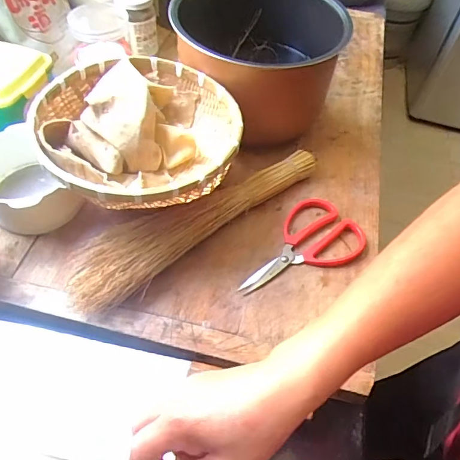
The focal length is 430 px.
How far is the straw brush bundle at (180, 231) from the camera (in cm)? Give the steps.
Edges: (72, 302), (300, 149)
Real size ≈ 32.5 cm
Size in the image = √((300 − 72)² + (302 − 149)²) = 275 px
Depth = focal length × real size ÷ size in the image = 430 × 32.5 ÷ 275 = 50.8 cm
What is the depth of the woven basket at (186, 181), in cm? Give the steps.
Edges: (29, 131), (242, 131)
Real size ≈ 24.1 cm
Size in the image = 242 − 29 = 213 px
Depth = focal length × real size ÷ size in the image = 430 × 24.1 ÷ 213 = 48.7 cm
